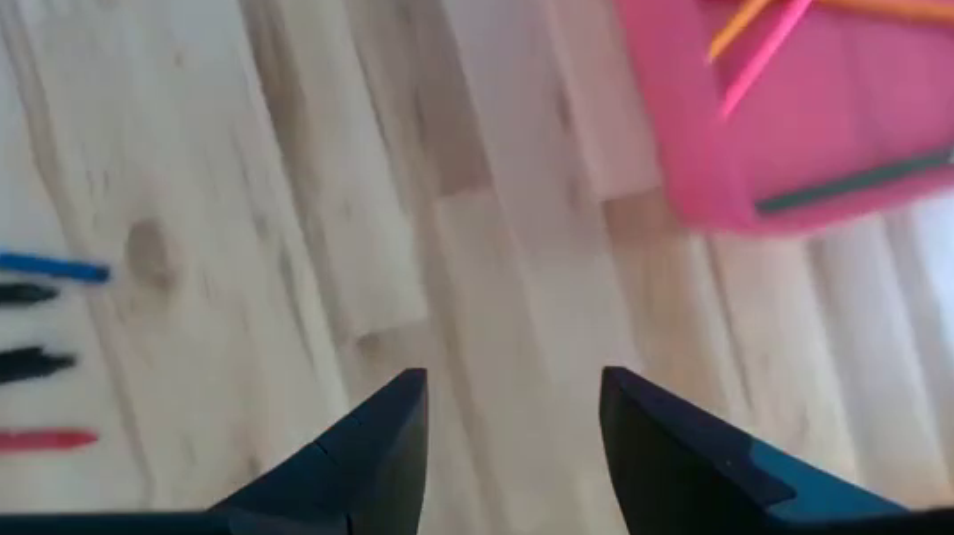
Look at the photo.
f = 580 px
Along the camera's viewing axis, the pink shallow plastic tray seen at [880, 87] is 277 mm out.
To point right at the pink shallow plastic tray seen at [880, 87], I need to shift 189 mm right and 52 mm up.
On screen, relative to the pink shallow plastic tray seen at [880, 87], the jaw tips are lower.
